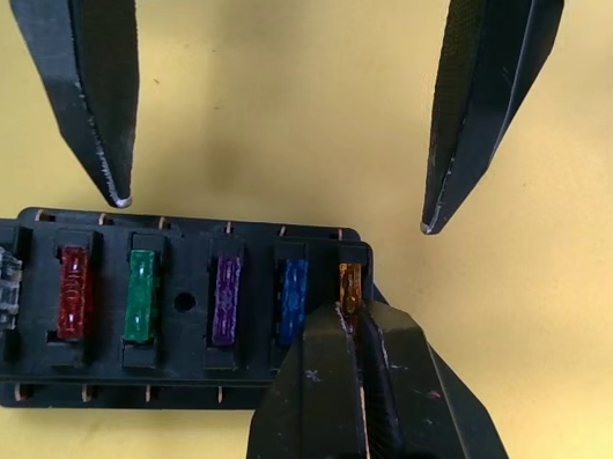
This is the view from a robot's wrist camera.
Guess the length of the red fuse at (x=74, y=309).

2.0 cm

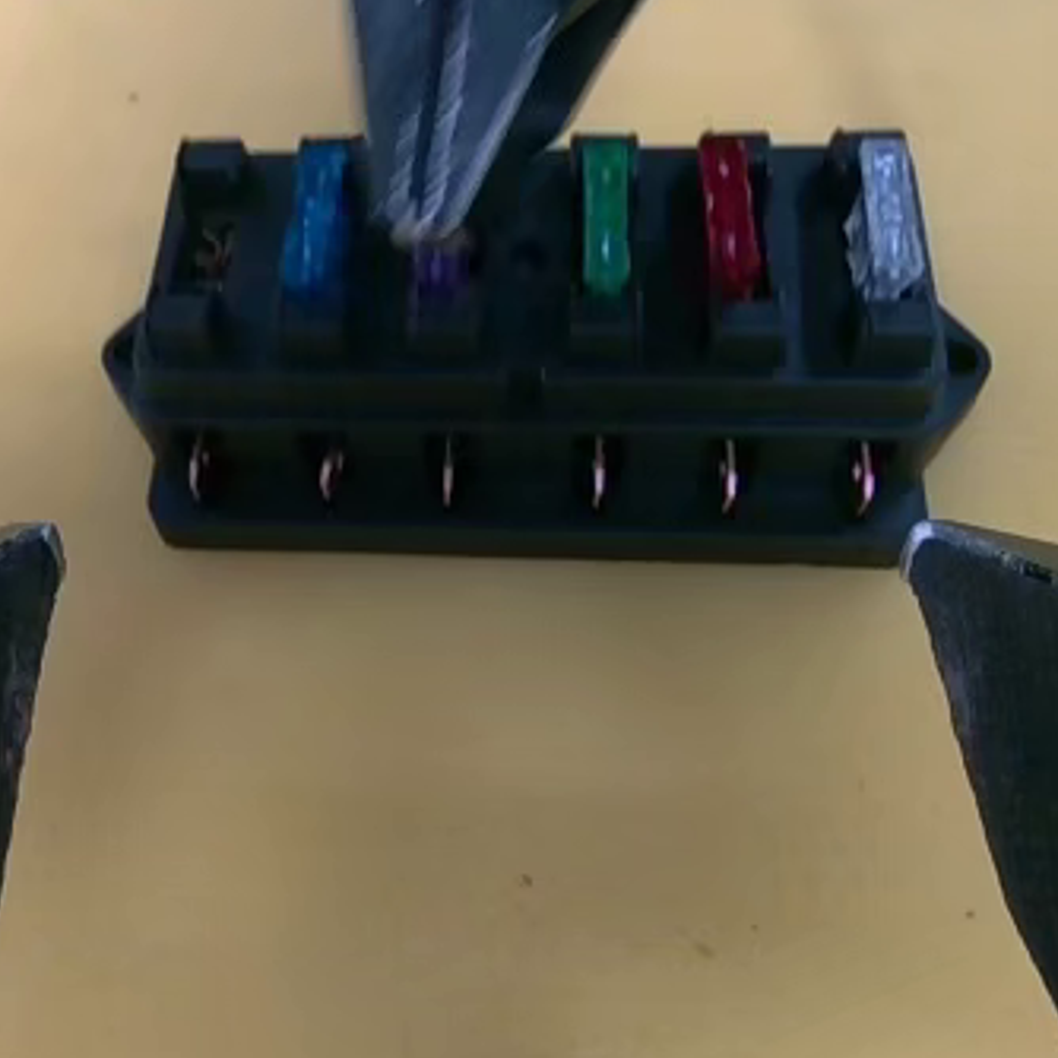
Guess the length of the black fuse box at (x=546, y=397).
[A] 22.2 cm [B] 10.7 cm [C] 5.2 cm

B

